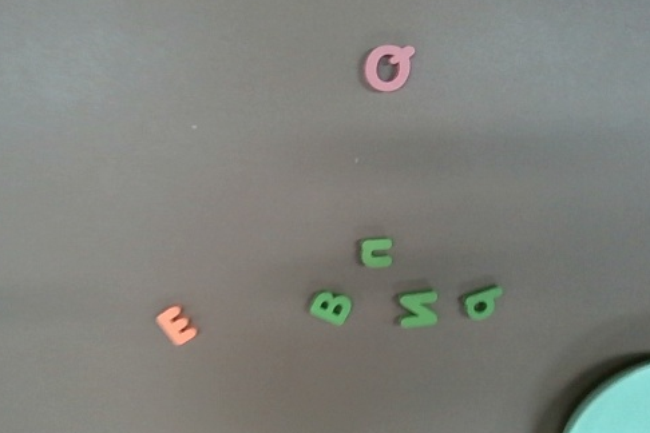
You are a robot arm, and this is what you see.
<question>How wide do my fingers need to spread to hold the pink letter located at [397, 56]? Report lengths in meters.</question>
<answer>About 0.034 meters, judging by the image.</answer>
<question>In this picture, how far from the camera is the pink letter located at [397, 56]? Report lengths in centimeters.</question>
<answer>Roughly 37.6 centimeters.</answer>
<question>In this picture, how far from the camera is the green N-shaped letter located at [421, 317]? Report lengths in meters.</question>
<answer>Estimated at 0.443 meters.</answer>
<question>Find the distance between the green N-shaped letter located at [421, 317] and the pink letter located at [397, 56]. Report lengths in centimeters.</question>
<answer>My estimate is 20.9 centimeters.</answer>
